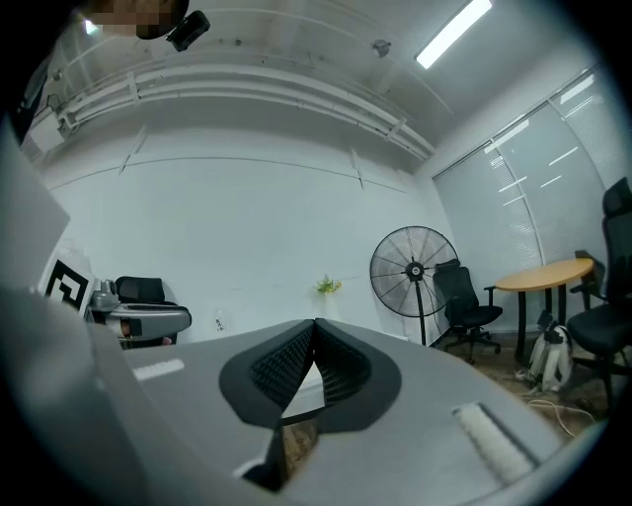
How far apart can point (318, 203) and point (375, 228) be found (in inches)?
25.41

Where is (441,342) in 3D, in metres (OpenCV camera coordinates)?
(1.660, 1.228, 1.434)

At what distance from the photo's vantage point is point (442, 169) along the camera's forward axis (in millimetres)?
1669

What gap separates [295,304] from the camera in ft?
3.26

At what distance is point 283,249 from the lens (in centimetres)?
106.7

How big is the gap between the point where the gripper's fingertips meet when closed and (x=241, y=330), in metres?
0.97

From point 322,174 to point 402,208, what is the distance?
3.746ft

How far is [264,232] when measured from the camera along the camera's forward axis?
3.426 feet

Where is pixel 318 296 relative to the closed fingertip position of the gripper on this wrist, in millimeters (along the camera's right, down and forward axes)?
(23, 294, 959)

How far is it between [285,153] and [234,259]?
3.650 feet

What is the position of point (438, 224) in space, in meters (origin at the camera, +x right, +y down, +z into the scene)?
(1.811, -0.367, 1.828)

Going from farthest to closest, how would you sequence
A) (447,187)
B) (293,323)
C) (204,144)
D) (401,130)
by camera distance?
1. (447,187)
2. (401,130)
3. (204,144)
4. (293,323)

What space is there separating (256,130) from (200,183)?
847mm

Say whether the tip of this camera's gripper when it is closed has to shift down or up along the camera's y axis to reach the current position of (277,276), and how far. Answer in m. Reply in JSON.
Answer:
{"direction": "down", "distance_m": 0.130}

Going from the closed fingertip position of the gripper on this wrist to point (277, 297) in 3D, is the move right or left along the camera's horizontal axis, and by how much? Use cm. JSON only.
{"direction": "left", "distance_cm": 25.1}

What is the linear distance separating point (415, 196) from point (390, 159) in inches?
28.04

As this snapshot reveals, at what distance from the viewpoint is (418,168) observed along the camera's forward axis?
2044 mm

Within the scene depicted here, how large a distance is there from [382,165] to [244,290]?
89.99 inches

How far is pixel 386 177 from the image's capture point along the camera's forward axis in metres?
1.82

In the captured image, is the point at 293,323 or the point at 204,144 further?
the point at 204,144

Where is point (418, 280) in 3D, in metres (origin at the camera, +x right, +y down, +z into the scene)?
(0.862, 0.258, 1.108)

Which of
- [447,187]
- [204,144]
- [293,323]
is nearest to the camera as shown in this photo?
[293,323]

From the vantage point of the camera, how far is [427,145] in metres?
1.63

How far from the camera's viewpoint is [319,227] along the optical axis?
1.22 metres

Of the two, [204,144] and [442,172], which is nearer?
[204,144]

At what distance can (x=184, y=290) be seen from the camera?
752mm

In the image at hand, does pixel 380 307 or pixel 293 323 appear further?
pixel 380 307
